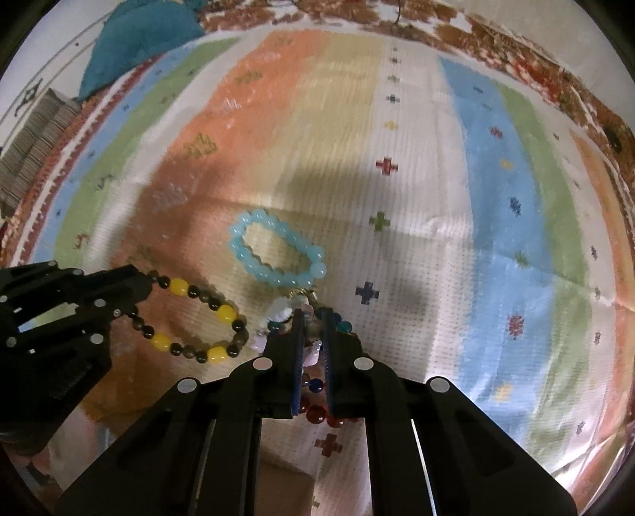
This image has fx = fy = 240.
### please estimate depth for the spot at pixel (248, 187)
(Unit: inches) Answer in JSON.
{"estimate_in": 7.8}

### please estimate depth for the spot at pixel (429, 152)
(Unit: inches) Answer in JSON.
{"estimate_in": 7.9}

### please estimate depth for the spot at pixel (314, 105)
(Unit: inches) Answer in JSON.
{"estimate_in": 9.0}

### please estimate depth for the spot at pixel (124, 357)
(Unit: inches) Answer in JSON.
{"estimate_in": 5.7}

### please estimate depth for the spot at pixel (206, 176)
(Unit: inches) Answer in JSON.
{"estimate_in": 8.0}

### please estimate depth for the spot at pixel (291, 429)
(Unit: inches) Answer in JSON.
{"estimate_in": 5.4}

